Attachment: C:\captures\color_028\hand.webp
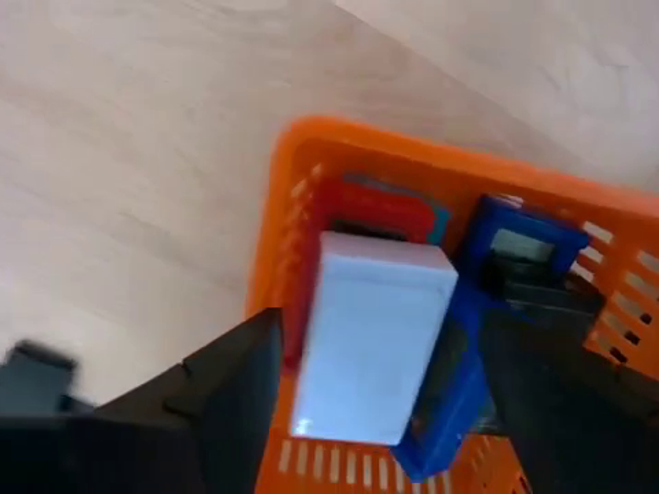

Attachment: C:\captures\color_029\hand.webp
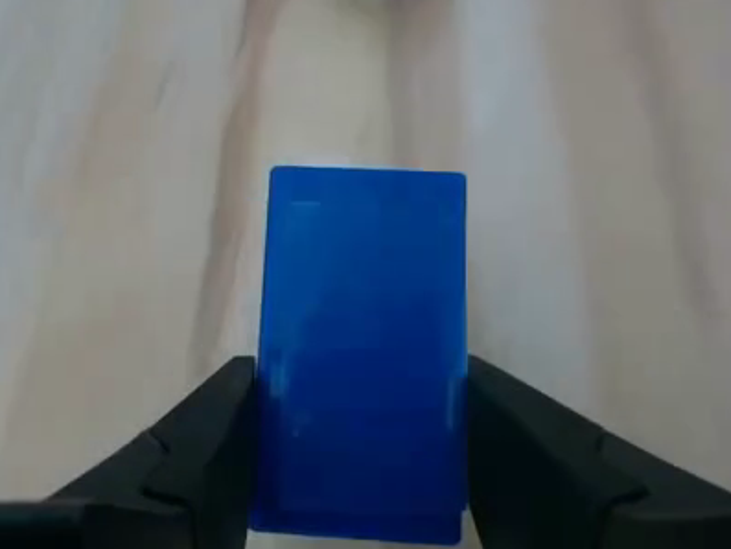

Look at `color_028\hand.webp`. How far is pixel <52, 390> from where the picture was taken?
~0.187 m

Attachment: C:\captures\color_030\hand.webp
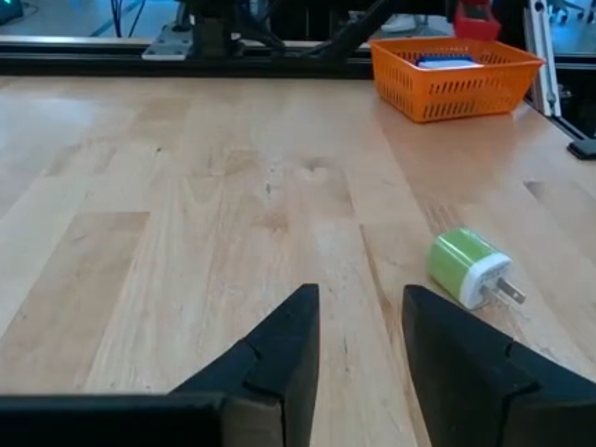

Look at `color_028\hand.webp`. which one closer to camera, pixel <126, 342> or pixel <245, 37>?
pixel <245, 37>

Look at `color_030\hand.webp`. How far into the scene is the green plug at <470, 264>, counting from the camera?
~0.221 m

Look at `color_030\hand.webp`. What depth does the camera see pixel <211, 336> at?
~0.217 m

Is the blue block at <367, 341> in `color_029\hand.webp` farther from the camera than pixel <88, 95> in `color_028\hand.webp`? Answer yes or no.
no

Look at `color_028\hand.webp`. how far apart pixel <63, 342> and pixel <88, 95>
~0.101 m

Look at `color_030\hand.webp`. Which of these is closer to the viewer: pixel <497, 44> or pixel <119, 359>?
pixel <119, 359>

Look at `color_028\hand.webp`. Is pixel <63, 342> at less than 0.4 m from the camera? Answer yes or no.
yes

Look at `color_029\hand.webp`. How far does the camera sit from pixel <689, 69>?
~0.165 m

